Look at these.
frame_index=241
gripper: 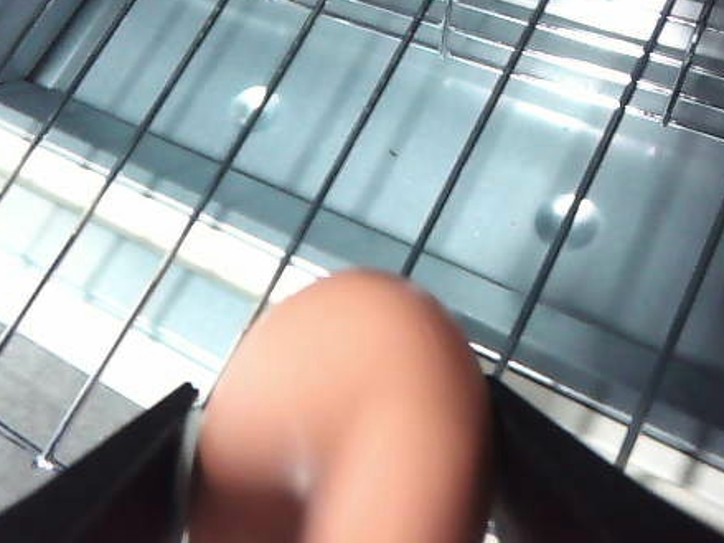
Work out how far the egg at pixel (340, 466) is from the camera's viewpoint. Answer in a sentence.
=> I'd say 0.102 meters.
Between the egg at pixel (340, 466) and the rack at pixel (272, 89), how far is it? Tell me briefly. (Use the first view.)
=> Roughly 0.141 meters.
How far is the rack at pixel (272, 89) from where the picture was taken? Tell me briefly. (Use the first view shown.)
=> 0.216 meters from the camera.
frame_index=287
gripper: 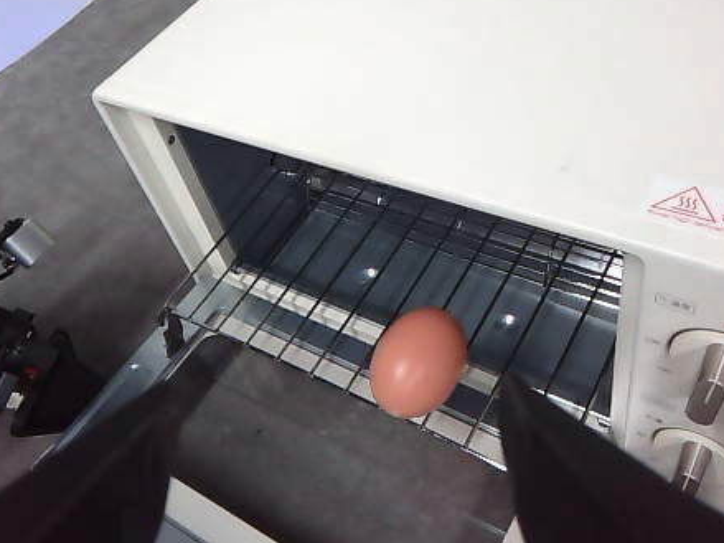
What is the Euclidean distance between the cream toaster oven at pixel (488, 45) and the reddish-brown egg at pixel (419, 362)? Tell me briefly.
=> Best guess: 0.160 meters.
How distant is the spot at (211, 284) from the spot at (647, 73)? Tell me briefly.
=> About 0.315 meters apart.
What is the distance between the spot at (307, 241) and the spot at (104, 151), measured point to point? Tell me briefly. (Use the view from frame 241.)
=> Around 0.076 meters.
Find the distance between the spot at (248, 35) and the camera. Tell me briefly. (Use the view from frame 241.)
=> Estimated at 0.245 meters.
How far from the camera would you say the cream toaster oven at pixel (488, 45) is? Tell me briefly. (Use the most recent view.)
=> Close to 0.355 meters.
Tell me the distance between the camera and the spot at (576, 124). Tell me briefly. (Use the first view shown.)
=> 0.213 meters from the camera.
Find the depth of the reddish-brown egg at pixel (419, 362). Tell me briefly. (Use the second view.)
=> Somewhere near 0.380 meters.
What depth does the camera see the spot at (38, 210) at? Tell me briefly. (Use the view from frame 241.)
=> Depth: 0.226 meters.
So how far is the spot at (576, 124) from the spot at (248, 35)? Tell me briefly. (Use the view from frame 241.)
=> About 0.111 meters apart.
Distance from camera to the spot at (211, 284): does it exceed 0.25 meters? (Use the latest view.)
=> Yes
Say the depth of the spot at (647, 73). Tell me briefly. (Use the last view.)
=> Estimated at 0.320 meters.
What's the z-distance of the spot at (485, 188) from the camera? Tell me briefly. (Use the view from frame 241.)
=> Estimated at 0.211 meters.
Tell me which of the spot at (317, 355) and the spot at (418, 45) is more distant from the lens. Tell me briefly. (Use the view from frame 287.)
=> The spot at (317, 355).
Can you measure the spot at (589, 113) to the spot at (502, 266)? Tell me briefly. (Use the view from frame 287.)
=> approx 0.202 meters
